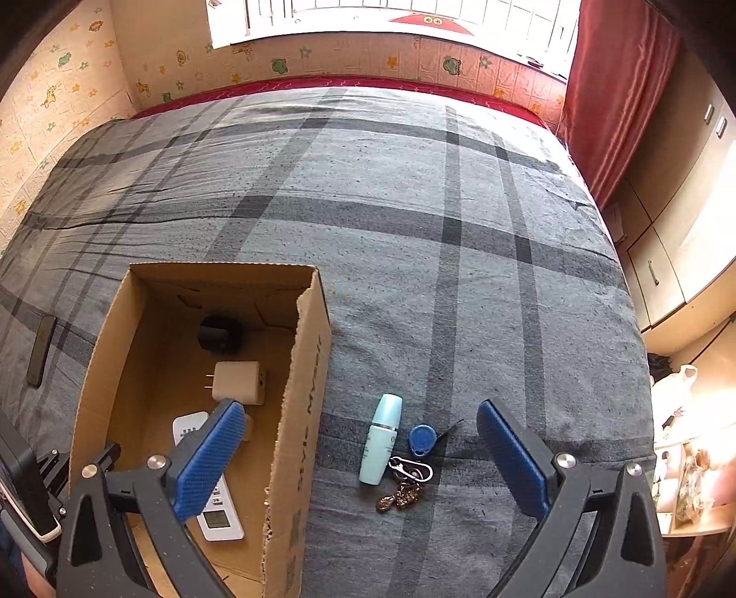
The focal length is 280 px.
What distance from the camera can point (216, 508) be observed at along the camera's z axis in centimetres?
19.8

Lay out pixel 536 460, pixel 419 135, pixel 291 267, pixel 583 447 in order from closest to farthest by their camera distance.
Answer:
pixel 536 460 → pixel 291 267 → pixel 583 447 → pixel 419 135

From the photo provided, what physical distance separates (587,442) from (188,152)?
913 millimetres

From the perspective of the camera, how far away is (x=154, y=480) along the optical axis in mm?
54

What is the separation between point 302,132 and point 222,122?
27.0cm

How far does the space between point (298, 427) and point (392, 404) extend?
10.2cm

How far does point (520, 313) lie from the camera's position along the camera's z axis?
31.4 centimetres

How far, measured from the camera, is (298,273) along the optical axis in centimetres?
21.0

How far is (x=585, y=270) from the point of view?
34.6 centimetres

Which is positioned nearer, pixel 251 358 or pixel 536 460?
pixel 536 460

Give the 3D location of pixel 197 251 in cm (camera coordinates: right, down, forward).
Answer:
(-24.4, -10.0, 35.8)

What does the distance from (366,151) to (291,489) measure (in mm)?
529

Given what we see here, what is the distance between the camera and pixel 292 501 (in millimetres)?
163

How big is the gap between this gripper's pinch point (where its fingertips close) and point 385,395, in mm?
136

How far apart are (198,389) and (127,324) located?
10.7 cm

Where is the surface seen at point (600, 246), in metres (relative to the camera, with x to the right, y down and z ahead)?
(0.429, -0.132, 0.365)

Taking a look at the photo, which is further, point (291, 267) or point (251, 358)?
point (251, 358)

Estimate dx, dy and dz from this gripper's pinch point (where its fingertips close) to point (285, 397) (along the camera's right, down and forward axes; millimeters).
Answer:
(-46, 9, 28)

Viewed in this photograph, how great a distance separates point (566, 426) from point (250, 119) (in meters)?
0.864

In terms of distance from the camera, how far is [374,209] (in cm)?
39.1

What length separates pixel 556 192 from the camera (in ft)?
1.429

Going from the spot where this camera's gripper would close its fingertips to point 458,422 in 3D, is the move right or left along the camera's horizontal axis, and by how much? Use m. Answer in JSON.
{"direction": "right", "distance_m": 0.094}

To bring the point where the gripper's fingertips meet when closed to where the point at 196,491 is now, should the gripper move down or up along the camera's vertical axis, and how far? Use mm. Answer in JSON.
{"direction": "down", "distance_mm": 17}

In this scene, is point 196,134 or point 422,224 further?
point 196,134

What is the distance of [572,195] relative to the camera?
1.398 ft

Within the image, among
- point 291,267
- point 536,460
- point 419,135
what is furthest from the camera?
point 419,135

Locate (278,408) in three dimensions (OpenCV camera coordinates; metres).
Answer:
(-0.085, 0.088, 0.264)
